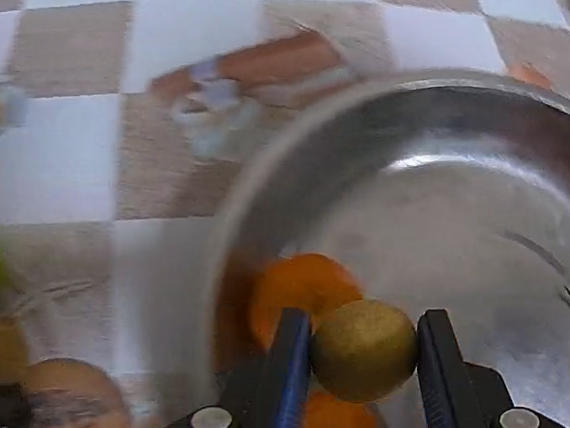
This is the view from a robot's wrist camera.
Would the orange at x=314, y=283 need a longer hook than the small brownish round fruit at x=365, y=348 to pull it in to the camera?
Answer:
yes
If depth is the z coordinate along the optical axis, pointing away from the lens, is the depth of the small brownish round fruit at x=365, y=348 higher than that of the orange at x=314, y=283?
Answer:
no
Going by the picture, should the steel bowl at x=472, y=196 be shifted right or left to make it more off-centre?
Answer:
right
